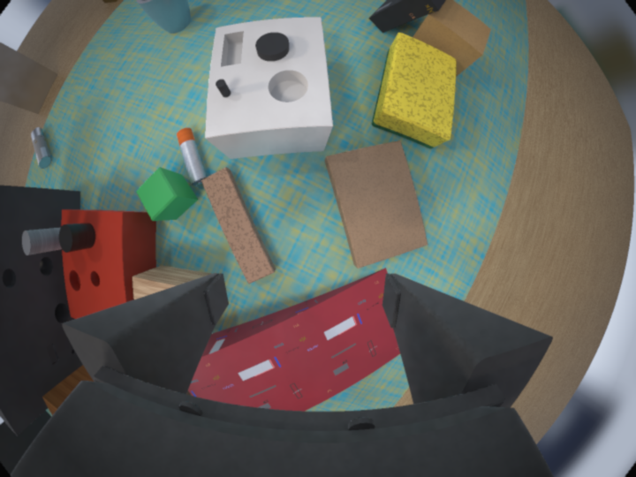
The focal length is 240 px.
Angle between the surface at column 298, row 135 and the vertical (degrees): 0
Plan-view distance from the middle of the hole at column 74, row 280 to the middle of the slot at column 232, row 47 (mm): 231
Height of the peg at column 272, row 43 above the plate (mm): 8
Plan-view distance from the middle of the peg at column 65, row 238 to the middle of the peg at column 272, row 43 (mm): 199
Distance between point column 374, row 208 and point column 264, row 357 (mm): 143
